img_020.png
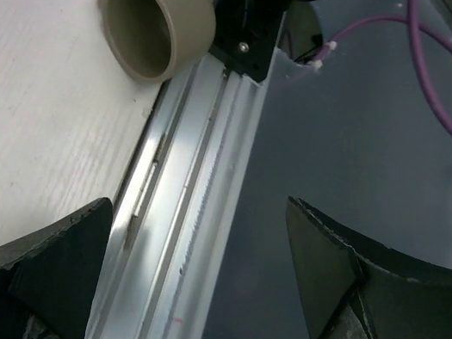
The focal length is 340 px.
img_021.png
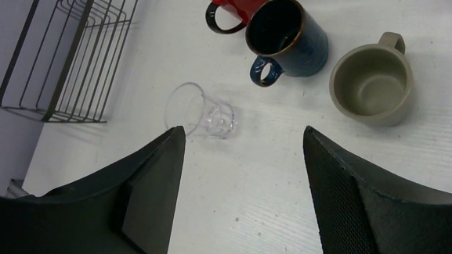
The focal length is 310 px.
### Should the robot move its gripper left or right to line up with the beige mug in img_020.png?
Left.

